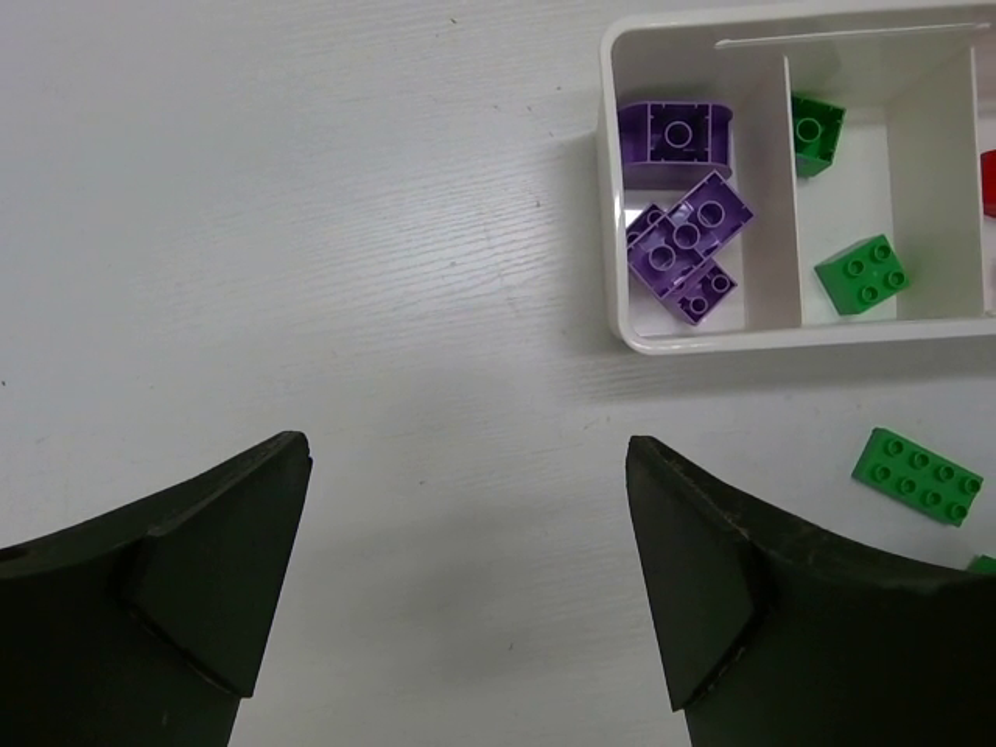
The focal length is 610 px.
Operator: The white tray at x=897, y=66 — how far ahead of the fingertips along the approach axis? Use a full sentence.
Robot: Moving straight along its axis, the tool tip reaches the level of the white tray after 22.7 cm.
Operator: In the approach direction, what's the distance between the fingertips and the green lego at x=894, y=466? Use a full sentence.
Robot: The along-axis distance from the fingertips to the green lego at x=894, y=466 works out to 9.7 cm.
